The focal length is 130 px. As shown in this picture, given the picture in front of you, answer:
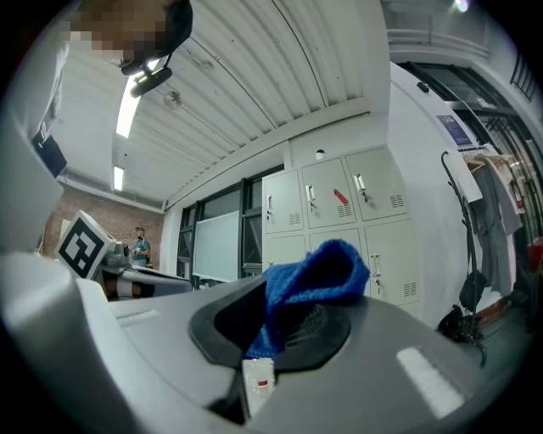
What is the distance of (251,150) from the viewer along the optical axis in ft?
6.023

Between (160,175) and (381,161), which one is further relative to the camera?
(160,175)

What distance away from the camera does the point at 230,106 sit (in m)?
1.259

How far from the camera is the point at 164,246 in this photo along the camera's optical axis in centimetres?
310.1

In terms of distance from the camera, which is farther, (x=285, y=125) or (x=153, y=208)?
(x=153, y=208)

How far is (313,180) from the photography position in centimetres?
77.1

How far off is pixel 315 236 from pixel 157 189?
164.81 inches

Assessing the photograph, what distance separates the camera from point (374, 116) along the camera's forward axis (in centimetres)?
105.8

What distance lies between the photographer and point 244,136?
5.682ft

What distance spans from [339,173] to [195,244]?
304.3cm

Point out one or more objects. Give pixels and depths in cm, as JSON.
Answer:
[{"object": "lockers", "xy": [340, 212], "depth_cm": 64.4}]

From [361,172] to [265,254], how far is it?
0.762 metres

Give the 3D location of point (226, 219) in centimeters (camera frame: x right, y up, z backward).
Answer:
(-86.8, -9.9, -229.9)

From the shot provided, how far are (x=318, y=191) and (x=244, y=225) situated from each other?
152.0 centimetres

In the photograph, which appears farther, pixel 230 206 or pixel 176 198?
pixel 176 198

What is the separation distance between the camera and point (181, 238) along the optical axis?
10.143 feet

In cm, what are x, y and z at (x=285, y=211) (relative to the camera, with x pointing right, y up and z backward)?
(8.0, 2.0, -80.8)

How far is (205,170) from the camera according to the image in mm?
2437
